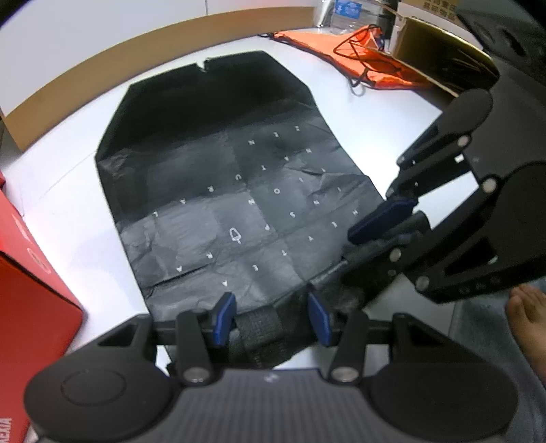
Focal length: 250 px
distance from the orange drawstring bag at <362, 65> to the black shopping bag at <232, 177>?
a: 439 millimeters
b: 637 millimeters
a

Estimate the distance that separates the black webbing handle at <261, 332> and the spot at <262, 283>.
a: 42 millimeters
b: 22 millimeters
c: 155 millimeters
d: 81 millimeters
a

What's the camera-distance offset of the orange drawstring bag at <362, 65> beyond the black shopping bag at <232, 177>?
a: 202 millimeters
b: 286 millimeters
a

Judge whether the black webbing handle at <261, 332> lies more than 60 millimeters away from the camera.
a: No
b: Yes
b

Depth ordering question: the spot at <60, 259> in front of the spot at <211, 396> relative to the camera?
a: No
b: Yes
a

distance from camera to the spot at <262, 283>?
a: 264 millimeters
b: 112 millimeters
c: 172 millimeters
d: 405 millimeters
c

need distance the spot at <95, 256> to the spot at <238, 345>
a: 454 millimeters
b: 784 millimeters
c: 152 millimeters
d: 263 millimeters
c

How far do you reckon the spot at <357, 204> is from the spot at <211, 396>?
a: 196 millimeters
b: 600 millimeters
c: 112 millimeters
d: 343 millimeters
a

